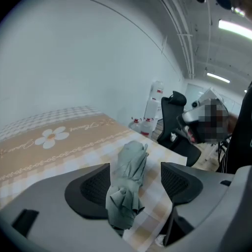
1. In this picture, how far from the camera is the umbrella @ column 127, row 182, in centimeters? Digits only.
12.5
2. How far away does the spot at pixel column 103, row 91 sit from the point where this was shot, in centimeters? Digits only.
94.2
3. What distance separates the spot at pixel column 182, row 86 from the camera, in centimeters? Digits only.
316.9
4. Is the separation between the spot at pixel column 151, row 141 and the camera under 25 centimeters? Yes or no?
no
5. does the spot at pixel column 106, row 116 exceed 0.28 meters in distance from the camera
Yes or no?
yes
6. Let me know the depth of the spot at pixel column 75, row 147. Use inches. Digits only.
10.4
